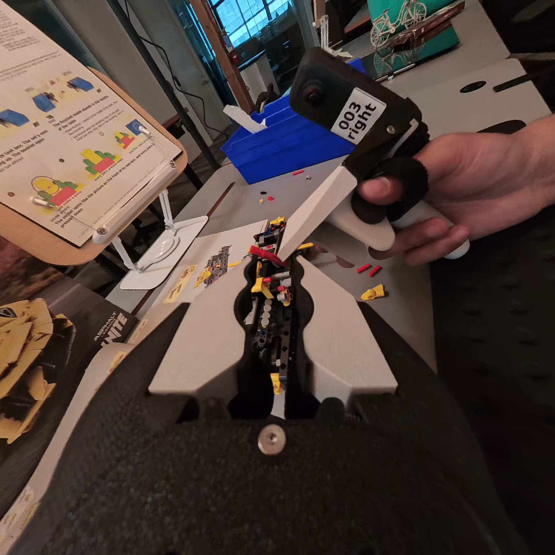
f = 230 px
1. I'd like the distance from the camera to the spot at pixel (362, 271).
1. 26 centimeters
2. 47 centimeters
1
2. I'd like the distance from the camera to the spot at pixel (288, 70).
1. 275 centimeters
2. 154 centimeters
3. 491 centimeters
3
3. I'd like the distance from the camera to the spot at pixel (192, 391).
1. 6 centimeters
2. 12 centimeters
1
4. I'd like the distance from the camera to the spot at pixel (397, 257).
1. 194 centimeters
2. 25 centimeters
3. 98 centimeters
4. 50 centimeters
2
